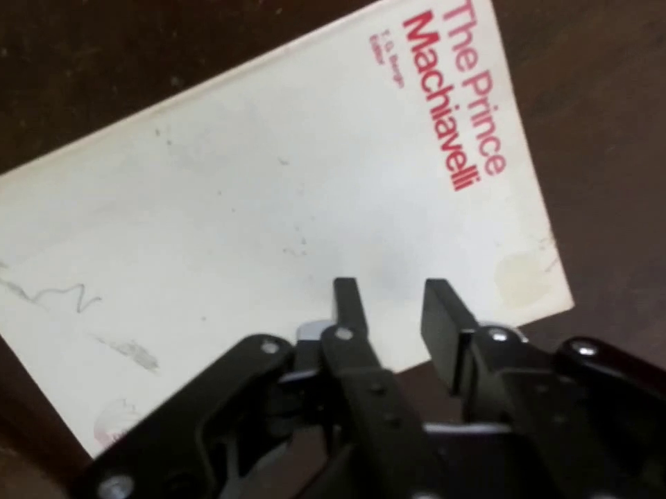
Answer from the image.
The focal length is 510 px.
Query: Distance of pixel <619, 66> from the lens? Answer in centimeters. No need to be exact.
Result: 18 cm.
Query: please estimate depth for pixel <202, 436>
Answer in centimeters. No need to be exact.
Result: 9 cm.
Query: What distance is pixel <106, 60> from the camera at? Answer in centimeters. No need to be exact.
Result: 15 cm.
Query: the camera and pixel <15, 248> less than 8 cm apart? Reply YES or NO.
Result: NO.
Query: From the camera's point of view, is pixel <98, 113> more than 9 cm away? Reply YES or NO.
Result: YES.
